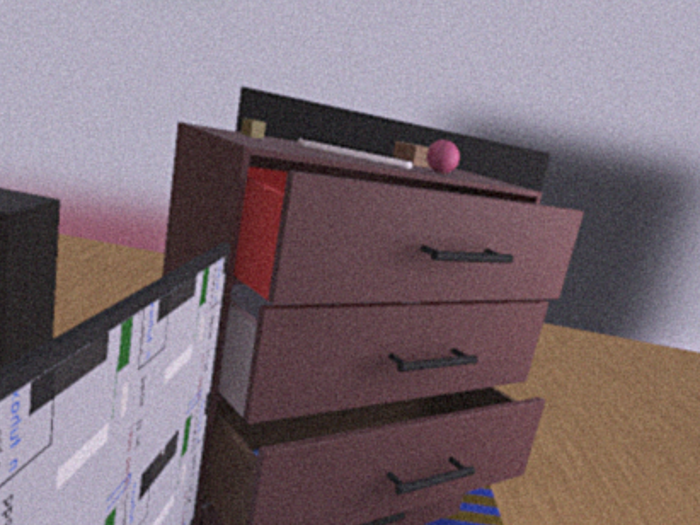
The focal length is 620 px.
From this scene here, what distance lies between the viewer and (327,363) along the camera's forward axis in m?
0.66

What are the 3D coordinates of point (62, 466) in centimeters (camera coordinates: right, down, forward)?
(-14.7, 10.5, 32.9)

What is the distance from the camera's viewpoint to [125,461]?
1.358ft

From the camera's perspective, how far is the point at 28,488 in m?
0.30

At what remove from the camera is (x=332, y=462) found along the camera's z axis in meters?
0.65

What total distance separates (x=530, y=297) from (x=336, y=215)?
0.33 m

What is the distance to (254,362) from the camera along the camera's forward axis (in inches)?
24.32

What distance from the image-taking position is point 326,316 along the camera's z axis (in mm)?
643

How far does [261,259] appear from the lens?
61.3 centimetres

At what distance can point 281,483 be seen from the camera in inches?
24.47

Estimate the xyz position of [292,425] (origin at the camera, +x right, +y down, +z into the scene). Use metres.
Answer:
(-0.079, 0.224, 0.853)

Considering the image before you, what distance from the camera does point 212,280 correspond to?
531mm

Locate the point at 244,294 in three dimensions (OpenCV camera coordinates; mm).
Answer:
(-132, 41, 801)
